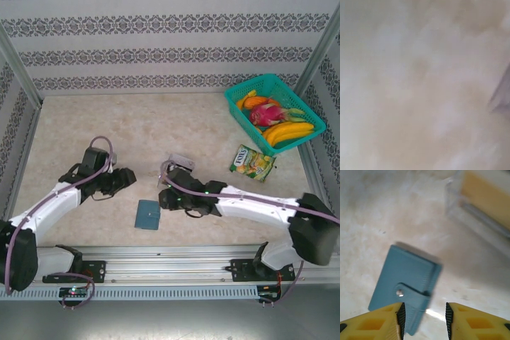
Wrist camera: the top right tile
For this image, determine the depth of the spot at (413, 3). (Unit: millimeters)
Estimated at 184 mm.

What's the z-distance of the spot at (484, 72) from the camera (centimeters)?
21.3 cm.

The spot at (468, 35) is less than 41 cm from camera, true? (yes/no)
yes

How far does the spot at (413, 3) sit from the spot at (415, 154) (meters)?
Straight line: 0.084 m.

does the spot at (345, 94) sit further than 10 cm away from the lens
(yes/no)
yes

